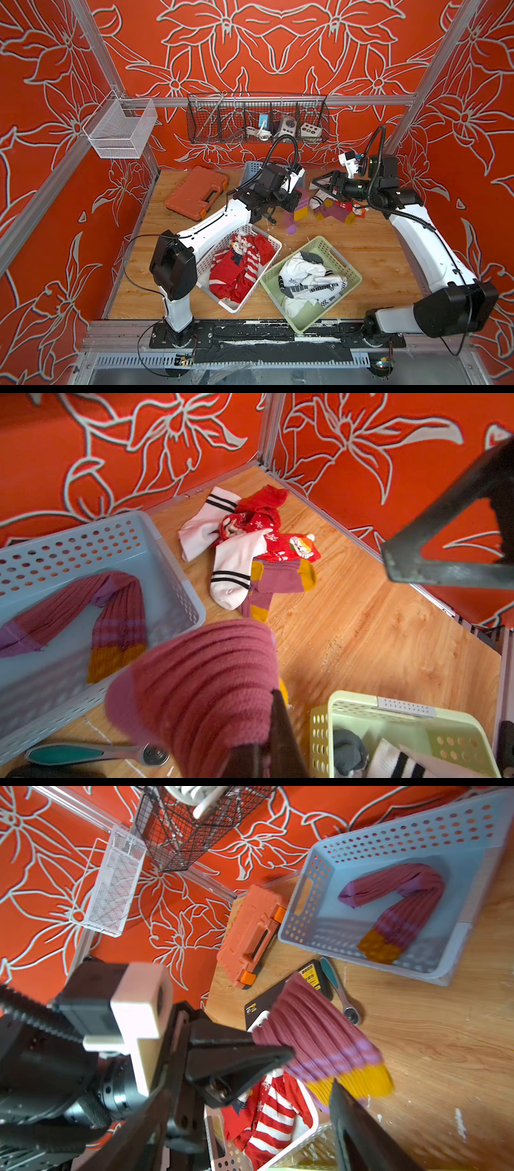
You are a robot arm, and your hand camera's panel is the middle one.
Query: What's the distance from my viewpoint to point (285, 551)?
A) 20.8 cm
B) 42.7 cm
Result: B)
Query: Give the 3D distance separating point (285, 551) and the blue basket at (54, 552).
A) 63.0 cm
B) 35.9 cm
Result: B)
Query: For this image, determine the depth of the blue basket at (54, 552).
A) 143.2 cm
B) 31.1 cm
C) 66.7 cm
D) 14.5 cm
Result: B)
